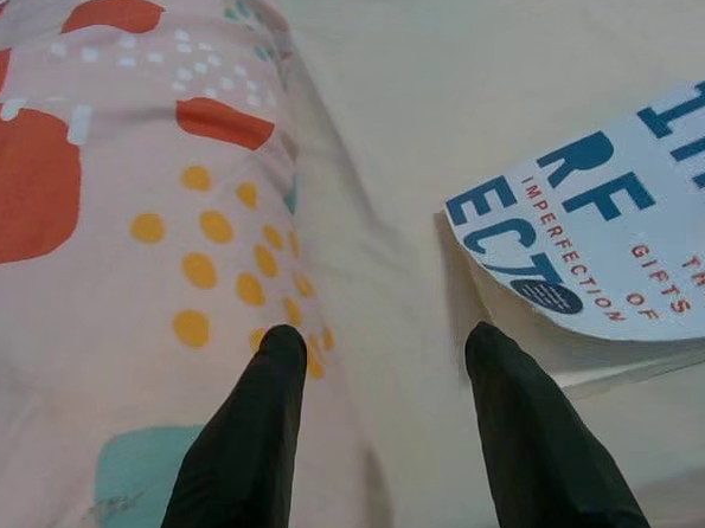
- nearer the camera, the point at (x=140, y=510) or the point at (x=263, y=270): the point at (x=140, y=510)
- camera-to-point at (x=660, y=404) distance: 9 inches
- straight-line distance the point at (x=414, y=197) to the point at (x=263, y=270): 6 inches
